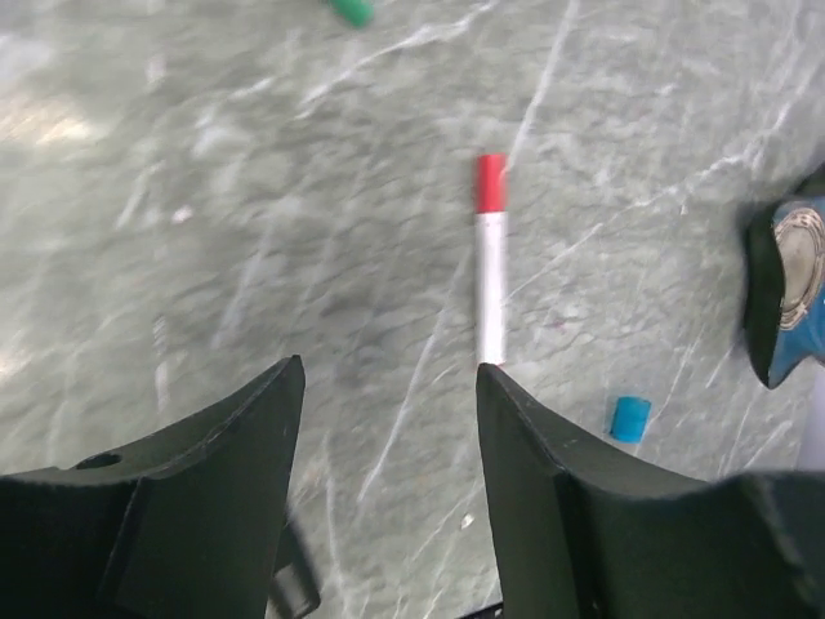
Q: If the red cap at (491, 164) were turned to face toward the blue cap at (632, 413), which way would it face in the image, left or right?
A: right
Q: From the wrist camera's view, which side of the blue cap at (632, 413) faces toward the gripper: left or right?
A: left
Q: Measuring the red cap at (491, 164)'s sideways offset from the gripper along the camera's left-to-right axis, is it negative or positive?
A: positive
